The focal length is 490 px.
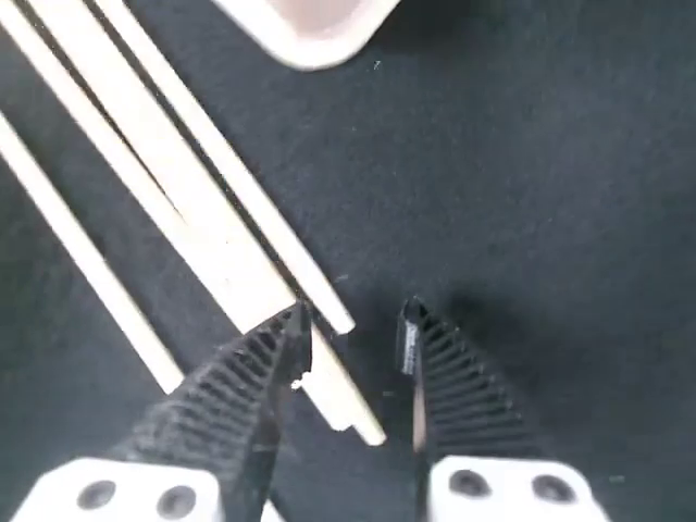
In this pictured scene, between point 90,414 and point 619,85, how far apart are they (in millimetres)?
180

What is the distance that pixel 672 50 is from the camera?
0.451 ft

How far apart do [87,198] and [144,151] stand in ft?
0.070

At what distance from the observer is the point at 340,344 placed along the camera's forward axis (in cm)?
14.5

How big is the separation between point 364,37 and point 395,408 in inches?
4.21

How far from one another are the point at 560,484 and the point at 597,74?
0.113 meters

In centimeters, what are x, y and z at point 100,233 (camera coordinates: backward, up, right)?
(-14.4, 0.6, -7.0)

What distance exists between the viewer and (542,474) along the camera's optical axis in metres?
0.075

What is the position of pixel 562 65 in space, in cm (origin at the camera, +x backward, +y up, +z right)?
(-13.9, 5.3, 6.2)

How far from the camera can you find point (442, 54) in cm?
13.9

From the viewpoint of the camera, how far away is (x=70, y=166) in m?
0.143

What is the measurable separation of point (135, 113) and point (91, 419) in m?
0.091

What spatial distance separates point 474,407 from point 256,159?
3.53 inches

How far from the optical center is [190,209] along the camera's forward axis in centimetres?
14.3

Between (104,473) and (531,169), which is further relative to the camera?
(531,169)

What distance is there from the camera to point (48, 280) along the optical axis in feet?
0.476

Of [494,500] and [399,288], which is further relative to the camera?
[399,288]

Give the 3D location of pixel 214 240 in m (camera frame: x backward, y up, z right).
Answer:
(-0.143, 0.004, -0.037)

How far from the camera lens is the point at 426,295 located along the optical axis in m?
0.144

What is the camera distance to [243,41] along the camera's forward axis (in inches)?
5.48
